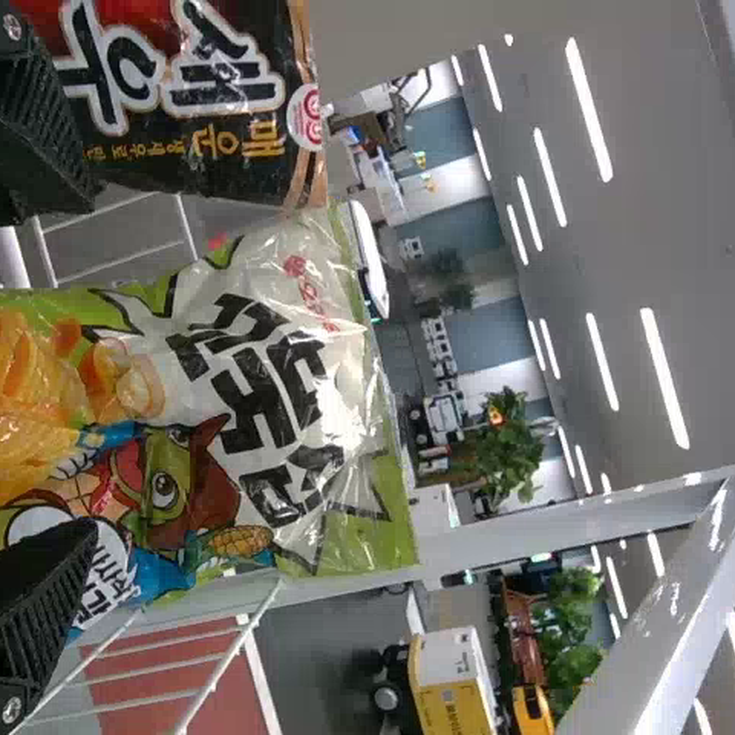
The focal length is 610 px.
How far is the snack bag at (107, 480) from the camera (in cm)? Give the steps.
Real span ≈ 12.1 cm
Opposite edges: (70, 289), (131, 602)
Apparent span = √((131 - 70)² + (602 - 289)²) = 319 px
Depth = focal length · real span / apparent span = 610 · 12.1 / 319 = 23.1 cm
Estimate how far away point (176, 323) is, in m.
0.23
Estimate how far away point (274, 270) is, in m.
0.24
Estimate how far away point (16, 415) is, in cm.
20.2
